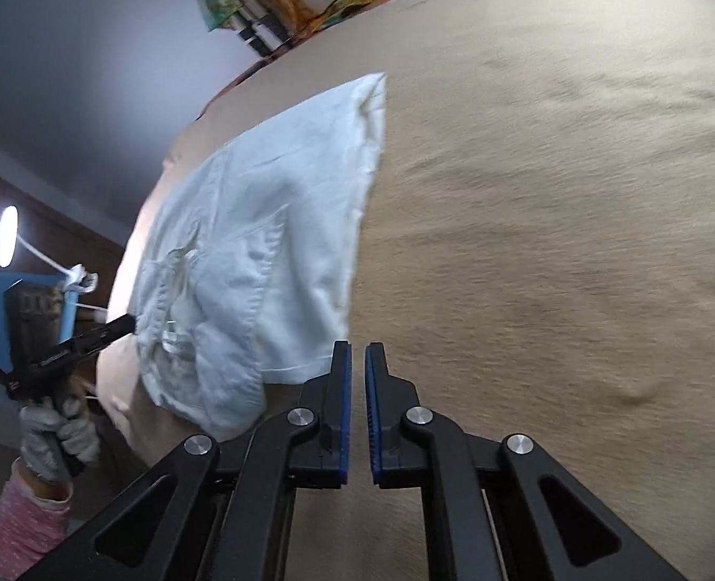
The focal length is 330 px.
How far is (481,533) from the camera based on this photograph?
0.044 meters

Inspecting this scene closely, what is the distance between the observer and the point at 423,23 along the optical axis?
0.218m

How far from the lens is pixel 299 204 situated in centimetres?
15.6

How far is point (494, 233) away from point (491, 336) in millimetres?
42

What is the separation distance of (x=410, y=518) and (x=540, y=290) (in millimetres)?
98

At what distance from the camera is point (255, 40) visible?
383 mm

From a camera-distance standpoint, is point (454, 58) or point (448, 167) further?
point (454, 58)

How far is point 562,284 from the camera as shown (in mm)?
103

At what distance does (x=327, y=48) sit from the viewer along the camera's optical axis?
30.4 centimetres

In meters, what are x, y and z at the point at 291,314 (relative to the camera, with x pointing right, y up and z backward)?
(-0.029, -0.011, -0.143)

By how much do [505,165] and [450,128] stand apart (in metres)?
0.044

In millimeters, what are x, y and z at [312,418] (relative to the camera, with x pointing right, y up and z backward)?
(-11, -33, -79)

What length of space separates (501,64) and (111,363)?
21.10 inches

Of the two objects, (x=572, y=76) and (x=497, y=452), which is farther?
(x=572, y=76)

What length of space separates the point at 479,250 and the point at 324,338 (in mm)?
73

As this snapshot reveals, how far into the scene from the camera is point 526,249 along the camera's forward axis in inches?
4.49

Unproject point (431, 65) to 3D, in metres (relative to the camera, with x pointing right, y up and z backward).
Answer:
(0.054, 0.159, -0.187)

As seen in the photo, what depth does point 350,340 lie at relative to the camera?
14.5 cm

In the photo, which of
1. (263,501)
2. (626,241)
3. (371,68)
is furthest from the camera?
(371,68)

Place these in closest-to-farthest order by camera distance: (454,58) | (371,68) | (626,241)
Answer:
1. (626,241)
2. (454,58)
3. (371,68)

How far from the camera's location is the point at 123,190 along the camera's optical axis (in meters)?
1.054

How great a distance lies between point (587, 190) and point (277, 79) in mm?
384

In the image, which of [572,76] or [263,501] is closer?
[263,501]
